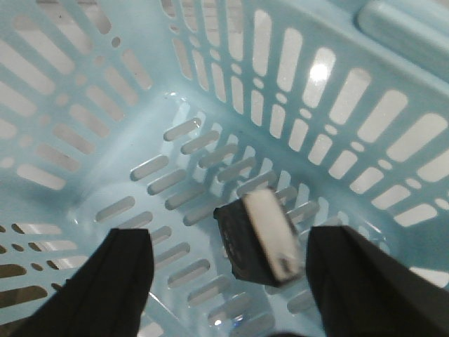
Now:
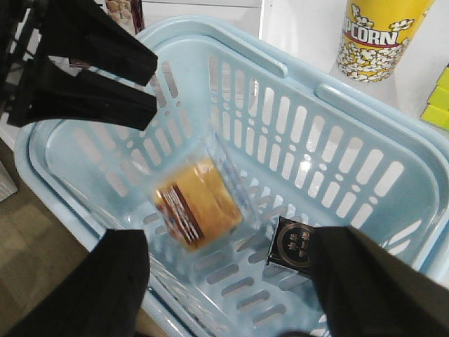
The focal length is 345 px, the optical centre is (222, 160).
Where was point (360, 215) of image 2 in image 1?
[413, 213]
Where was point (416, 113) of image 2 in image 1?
out of view
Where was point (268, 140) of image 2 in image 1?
[265, 98]
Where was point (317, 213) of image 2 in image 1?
[342, 197]
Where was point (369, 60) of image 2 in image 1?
out of view
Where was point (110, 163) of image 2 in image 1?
[15, 154]
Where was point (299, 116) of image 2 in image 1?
[321, 66]
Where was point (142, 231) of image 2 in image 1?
on the gripper
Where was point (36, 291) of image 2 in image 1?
hidden
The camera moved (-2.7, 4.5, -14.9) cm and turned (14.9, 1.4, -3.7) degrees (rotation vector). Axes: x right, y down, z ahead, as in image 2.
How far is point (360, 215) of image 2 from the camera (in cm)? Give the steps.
Match in image 1: (413, 213)
Lens distortion: small
With the camera's turn undone = (413, 213) rotated by (-14.9, -1.4, 3.7) degrees = (410, 323)
Parallax in y = 323 - 215 = 108 px
Pixels from centre = 323 - 160 = 163 px
Depth = (focal length * move down - pixels from centre * move ahead) / parallax = (345 * 4.5 - 163 * (-14.9)) / 108 = (1552.5 - (-2428.7)) / 108 = 3981.2 / 108 = 36.9 cm
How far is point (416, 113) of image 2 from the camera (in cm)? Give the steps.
Match in image 1: out of view, so can't triangulate
Depth ~ 50.1 cm
